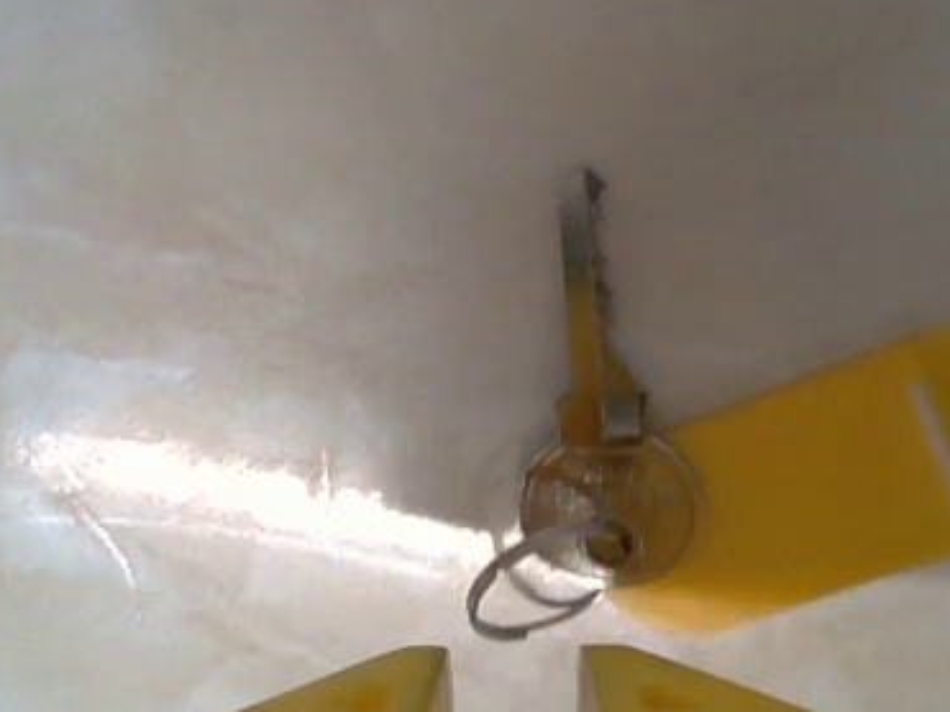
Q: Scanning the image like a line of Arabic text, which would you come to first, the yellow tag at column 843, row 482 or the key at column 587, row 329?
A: the yellow tag
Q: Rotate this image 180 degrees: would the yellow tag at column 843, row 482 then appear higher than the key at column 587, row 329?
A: yes
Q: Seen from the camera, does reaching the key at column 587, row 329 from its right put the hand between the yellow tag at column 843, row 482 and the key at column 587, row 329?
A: yes
